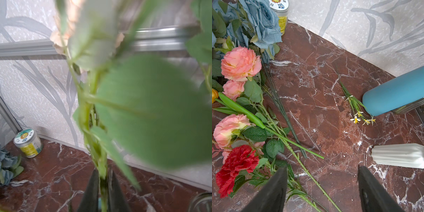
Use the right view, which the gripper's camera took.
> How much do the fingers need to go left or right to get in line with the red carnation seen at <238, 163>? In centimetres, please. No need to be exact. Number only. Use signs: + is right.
-14
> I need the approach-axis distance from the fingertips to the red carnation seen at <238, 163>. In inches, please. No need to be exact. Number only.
3
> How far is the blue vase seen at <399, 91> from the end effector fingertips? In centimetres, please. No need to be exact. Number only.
36
